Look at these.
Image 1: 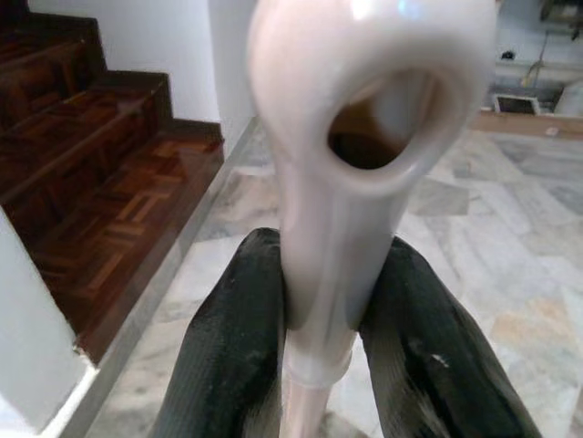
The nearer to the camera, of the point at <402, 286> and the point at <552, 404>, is the point at <402, 286>.
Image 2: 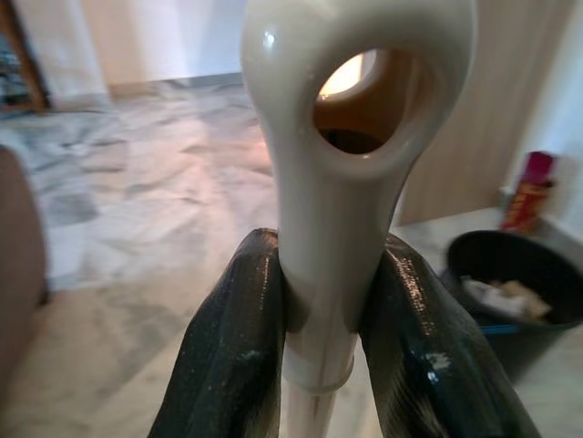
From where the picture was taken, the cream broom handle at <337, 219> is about 6.1 cm away.
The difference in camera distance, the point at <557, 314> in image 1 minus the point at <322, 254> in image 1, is 96.5 cm.
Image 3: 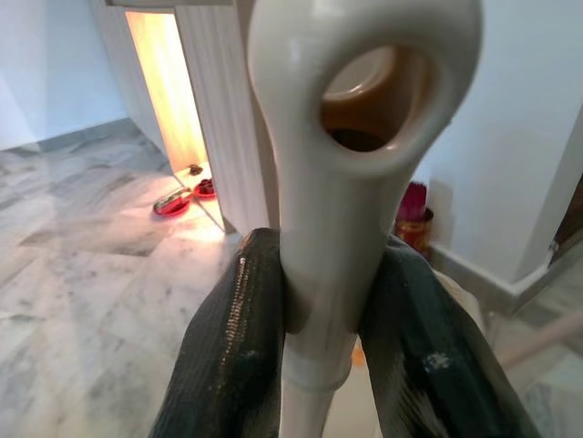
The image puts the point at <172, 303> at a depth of 114.9 cm.
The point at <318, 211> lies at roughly 6.3 cm from the camera.
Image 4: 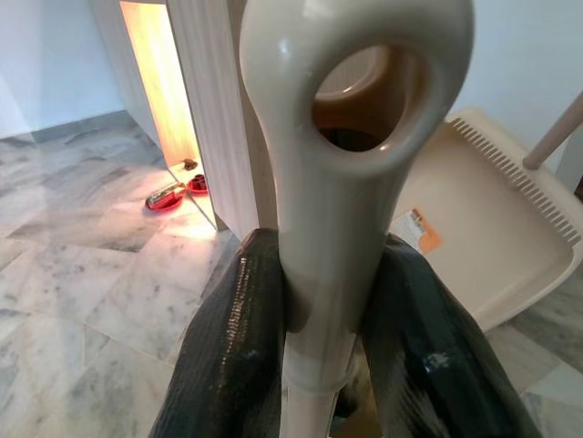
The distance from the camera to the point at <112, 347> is 100.1 cm.
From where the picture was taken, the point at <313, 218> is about 6.4 cm away.
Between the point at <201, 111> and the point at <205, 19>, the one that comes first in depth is the point at <205, 19>.
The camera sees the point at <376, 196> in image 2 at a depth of 6.2 cm.
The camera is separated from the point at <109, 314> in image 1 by 80.0 cm.
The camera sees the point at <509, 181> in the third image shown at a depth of 85.9 cm.
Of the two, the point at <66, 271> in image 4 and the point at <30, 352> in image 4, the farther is the point at <66, 271> in image 4.
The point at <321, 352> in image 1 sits 9.1 cm from the camera.
